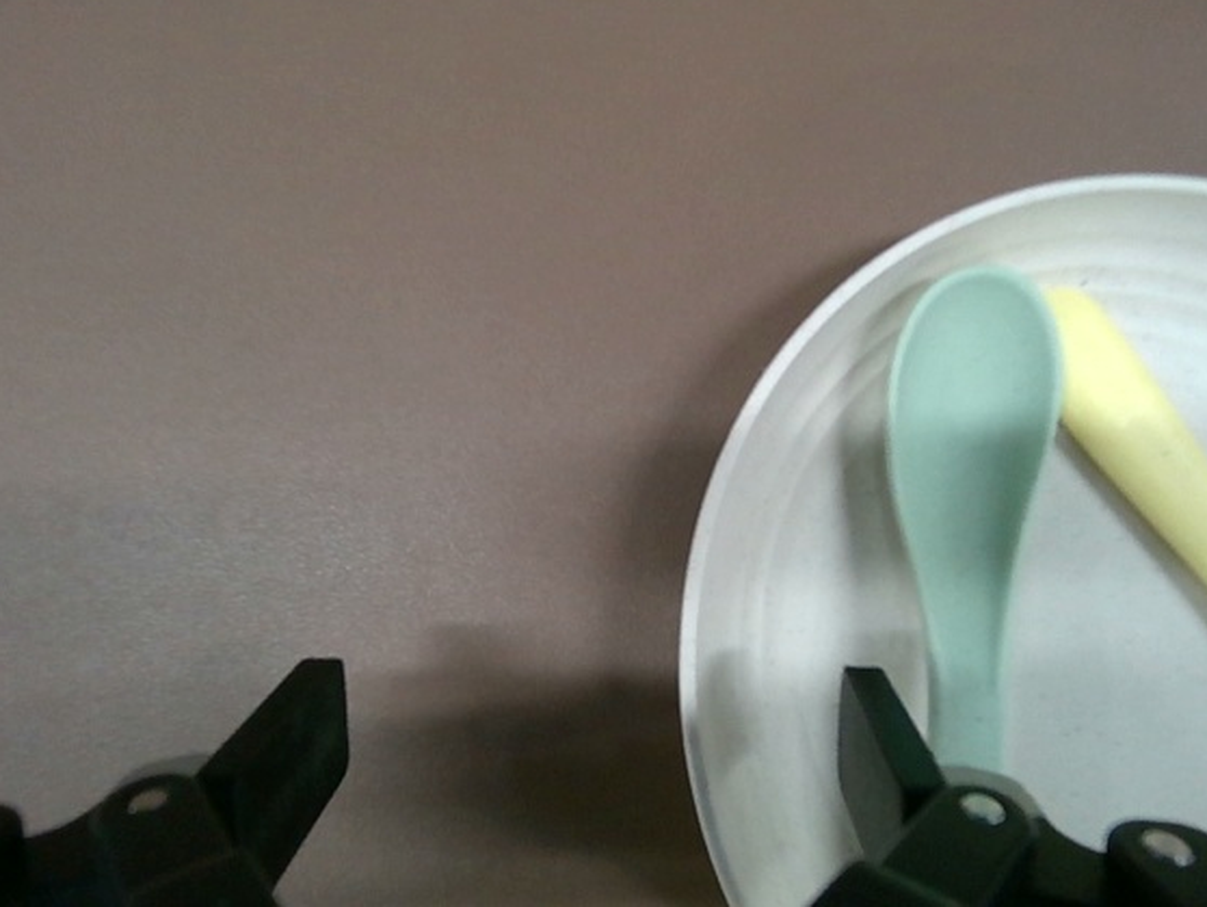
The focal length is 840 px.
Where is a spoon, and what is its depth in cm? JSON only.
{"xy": [974, 375], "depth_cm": 17.7}
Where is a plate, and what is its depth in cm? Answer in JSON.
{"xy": [1147, 713], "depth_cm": 18.4}
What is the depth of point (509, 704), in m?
0.183
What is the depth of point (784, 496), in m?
0.184
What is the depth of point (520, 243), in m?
0.200
